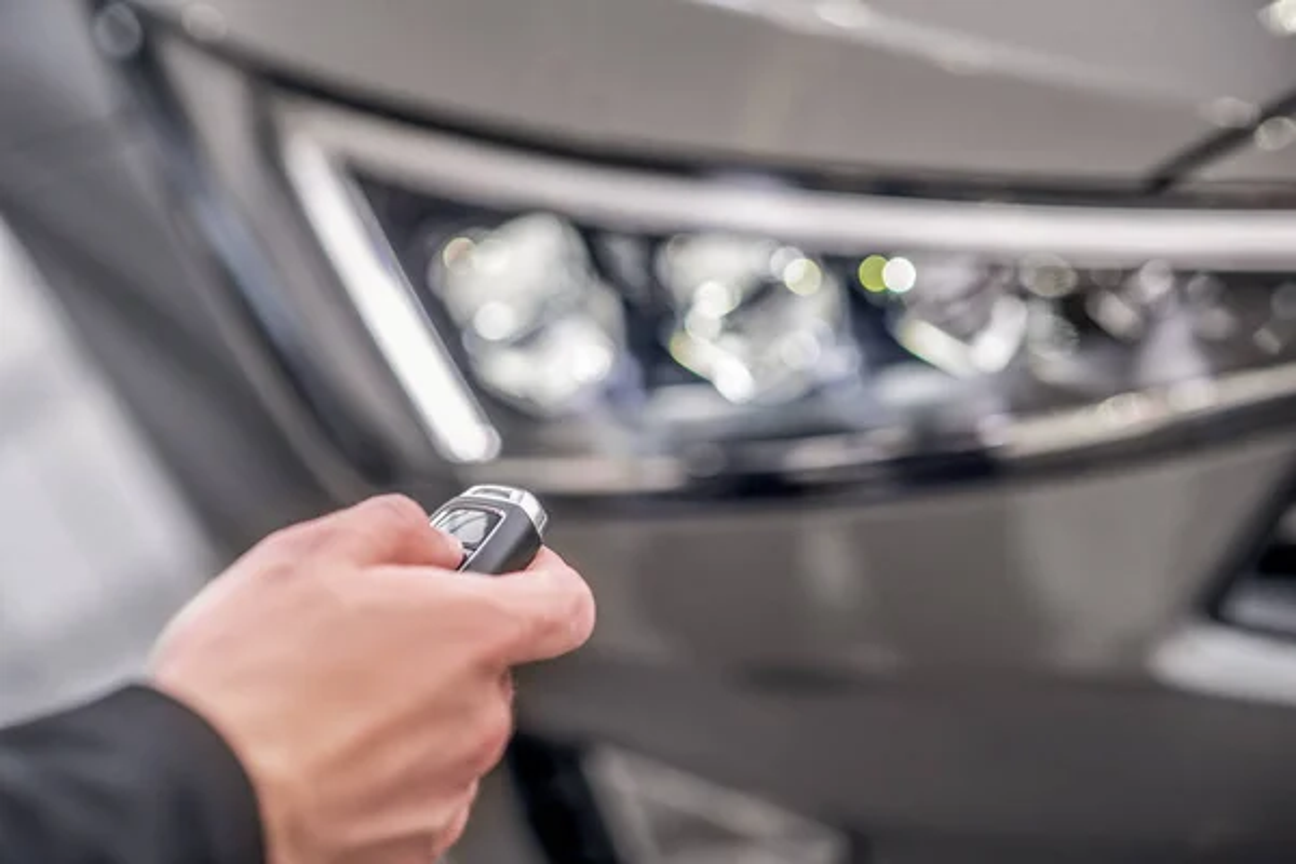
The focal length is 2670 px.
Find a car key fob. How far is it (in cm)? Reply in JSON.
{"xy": [493, 528], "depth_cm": 80.0}
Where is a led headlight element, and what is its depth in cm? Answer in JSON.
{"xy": [530, 312], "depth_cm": 97.1}
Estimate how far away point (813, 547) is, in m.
0.968
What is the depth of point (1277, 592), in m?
0.968
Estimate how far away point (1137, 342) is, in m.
0.933
